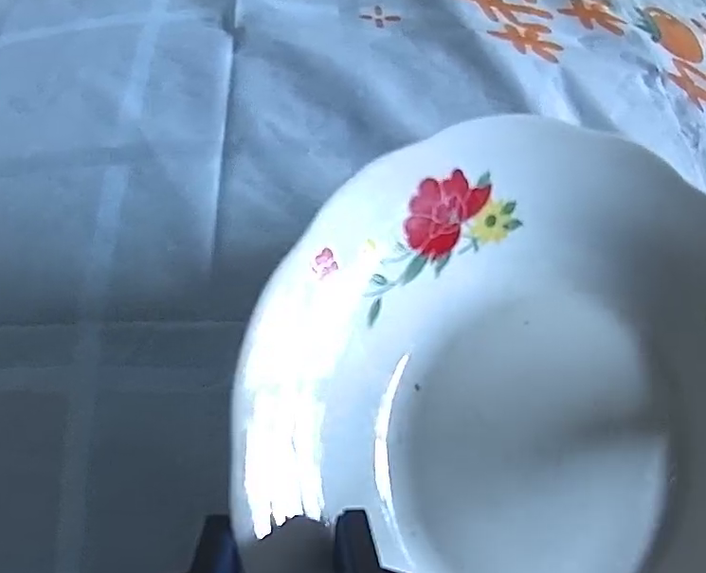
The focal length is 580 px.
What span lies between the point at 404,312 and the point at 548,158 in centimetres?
6.2

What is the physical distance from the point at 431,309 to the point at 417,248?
0.017 meters

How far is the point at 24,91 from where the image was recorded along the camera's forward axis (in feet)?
0.841

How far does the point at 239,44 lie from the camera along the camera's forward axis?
0.276 metres

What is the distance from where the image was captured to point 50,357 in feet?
0.633

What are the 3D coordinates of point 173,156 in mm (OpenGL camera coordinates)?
(-76, 58, -239)

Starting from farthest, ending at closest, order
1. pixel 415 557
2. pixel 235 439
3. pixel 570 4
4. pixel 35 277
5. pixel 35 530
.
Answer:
pixel 570 4 > pixel 35 277 > pixel 35 530 > pixel 415 557 > pixel 235 439

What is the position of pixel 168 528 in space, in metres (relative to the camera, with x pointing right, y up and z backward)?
(-0.060, -0.078, -0.170)

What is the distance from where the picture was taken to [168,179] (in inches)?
9.18

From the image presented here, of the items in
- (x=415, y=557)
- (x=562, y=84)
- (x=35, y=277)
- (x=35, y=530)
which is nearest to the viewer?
(x=415, y=557)

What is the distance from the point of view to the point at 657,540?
0.147m

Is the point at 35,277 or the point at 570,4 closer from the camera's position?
the point at 35,277

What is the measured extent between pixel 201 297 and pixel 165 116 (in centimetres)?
9.8

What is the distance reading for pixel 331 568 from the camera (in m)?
0.116

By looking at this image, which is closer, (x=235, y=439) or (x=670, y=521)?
(x=235, y=439)

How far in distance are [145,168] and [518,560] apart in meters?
0.207

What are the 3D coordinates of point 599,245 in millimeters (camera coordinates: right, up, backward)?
(75, 14, -165)

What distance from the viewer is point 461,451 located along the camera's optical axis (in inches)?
5.91

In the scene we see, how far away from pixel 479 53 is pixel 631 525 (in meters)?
0.237

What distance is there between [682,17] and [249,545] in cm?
44.7

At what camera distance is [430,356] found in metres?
0.156

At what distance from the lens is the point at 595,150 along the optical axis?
15.9 cm

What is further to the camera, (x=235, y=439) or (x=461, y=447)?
(x=461, y=447)
